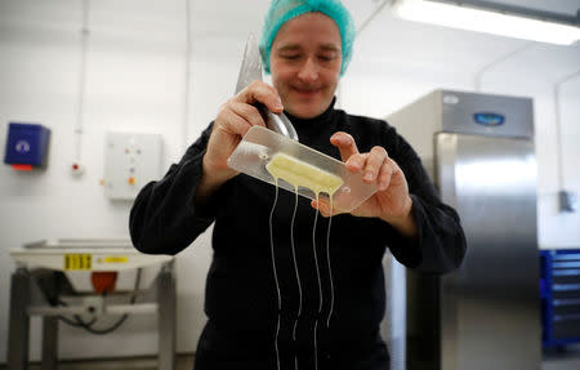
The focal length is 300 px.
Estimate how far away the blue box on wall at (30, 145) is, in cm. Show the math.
Endpoints: (30, 123), (30, 169)
Real size ≈ 29.7 cm
Size in the image = 169 - 123 = 46 px
Distance = focal length × real size / size in the image = 300 × 29.7 / 46 = 193.7 cm
